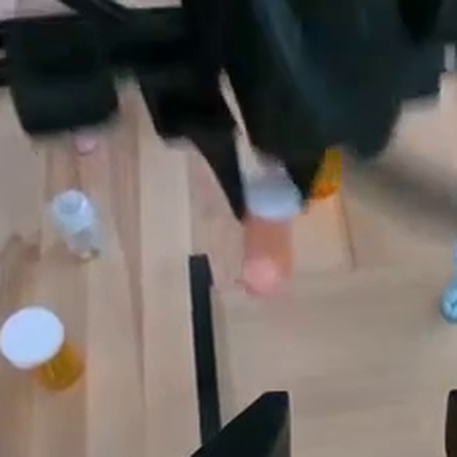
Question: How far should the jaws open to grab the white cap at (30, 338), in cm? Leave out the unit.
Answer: 4.6

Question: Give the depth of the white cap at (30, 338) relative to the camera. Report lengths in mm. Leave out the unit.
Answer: 473

